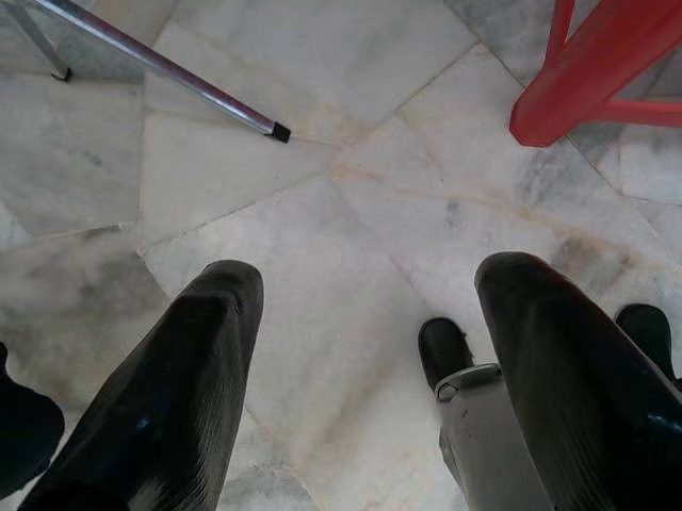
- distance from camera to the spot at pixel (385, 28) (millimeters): 673
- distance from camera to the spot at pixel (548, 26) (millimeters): 655
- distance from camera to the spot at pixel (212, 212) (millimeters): 687
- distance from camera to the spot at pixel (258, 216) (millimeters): 680
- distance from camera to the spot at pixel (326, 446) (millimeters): 657
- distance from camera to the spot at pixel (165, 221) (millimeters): 695
